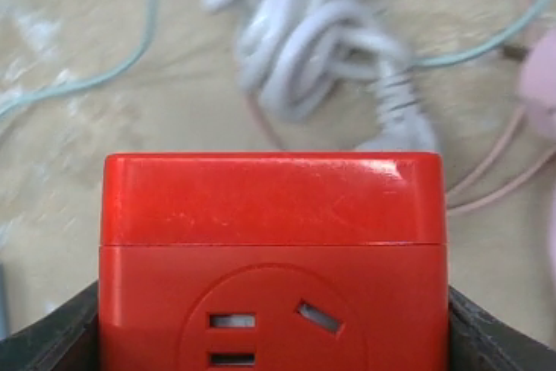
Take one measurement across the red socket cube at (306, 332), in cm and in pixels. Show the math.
Actual size ~ 5.7 cm
Endpoints: (101, 332), (447, 332)
Apparent size = 447 - 101 = 346 px
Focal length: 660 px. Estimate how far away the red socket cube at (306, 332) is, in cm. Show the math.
Distance from the camera = focal length * actual size / apparent size = 660 * 5.7 / 346 = 10.9 cm
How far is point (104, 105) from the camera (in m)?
0.300
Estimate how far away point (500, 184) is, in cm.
25.6
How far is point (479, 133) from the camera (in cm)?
25.6
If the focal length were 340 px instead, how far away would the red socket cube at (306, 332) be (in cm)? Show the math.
Distance from the camera = focal length * actual size / apparent size = 340 * 5.7 / 346 = 5.6 cm
